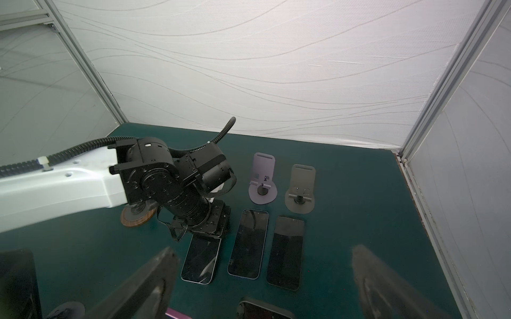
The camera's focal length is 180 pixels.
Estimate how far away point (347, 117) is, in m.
0.608
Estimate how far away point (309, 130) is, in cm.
67.2
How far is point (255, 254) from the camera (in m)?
0.410
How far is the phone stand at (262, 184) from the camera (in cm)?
48.7
